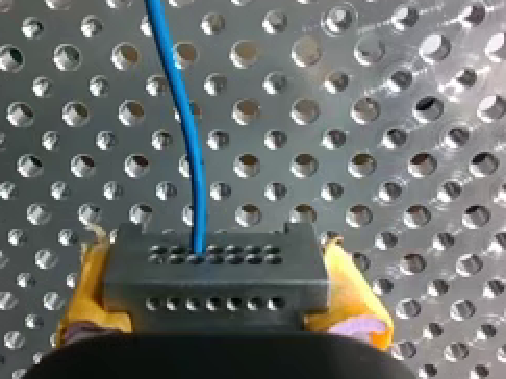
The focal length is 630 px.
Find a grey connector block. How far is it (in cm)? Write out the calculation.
Position in the image: (246, 288)
Endpoints: (105, 279), (327, 279)
Size in pixels = 327 - 105 = 222 px
True size ≈ 4.1 cm
Distance = focal length * true size / size in pixels = 630 * 4.1 / 222 = 11.6 cm
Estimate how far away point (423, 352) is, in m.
0.251
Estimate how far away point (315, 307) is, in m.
0.115
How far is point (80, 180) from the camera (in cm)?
23.2
